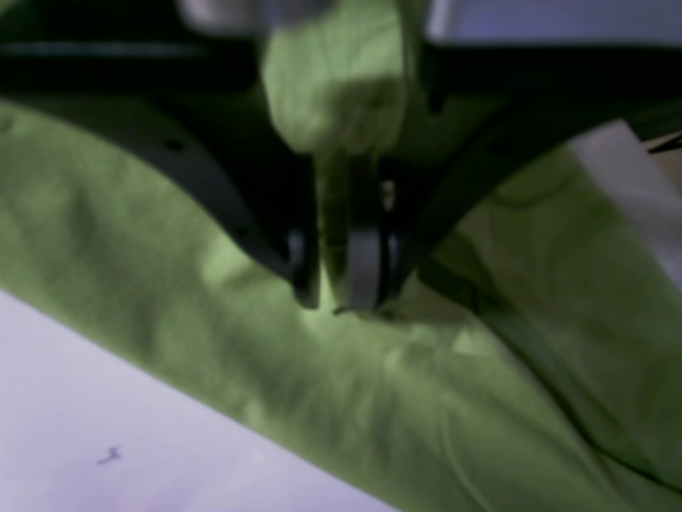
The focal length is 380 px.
Seen from the camera, the point at [108, 412] lies at a depth of 6 inches.
Along the camera's viewing axis, the T-shirt @ [95, 249] is 5 inches out.
From the point at [284, 485] to the T-shirt @ [95, 249] it is 5 inches.
The point at [129, 396] sits 6 inches from the camera.
The point at [5, 236] sits 5 inches from the camera.
The point at [173, 456] sits 6 inches from the camera.
